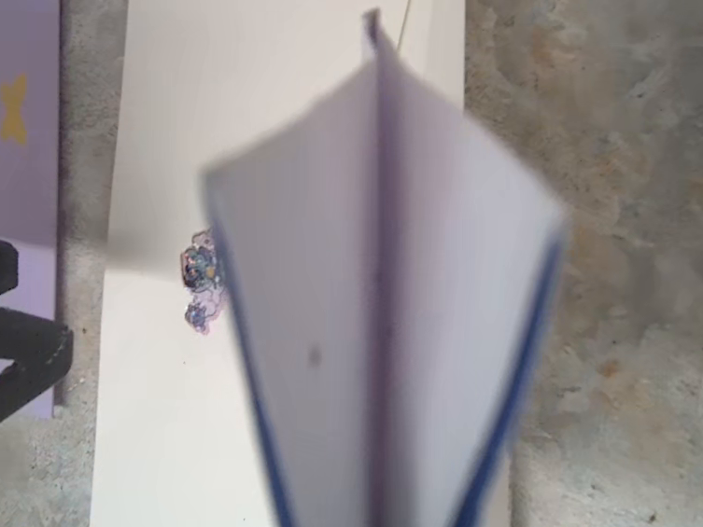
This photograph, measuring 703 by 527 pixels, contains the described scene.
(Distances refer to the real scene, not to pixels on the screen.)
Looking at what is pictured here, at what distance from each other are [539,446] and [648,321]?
0.04 meters

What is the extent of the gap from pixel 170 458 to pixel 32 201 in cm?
10.7

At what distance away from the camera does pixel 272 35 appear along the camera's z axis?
0.644 feet

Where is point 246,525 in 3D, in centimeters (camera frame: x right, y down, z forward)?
(-3.4, 7.9, 21.0)

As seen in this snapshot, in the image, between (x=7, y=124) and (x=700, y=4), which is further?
(x=7, y=124)

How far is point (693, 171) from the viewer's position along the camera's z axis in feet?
0.49

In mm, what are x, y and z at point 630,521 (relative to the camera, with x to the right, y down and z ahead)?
(71, 61, 162)

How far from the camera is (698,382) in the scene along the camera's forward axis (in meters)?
0.15

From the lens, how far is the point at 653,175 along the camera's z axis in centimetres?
15.4

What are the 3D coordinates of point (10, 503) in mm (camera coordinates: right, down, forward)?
(-138, 90, 262)

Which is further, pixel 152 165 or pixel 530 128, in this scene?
pixel 152 165

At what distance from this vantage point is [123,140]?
0.730ft

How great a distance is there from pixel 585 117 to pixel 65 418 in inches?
8.30

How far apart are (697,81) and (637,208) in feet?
0.10

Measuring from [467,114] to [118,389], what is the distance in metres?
0.15

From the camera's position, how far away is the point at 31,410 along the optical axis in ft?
0.82

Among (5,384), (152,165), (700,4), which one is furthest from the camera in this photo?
(152,165)

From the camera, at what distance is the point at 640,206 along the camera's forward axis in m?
0.16

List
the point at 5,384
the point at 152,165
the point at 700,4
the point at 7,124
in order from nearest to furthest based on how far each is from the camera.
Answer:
the point at 700,4 < the point at 5,384 < the point at 152,165 < the point at 7,124

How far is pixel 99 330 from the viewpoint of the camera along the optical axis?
0.24 metres

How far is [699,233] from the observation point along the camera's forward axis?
0.15m

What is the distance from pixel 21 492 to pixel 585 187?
240 millimetres
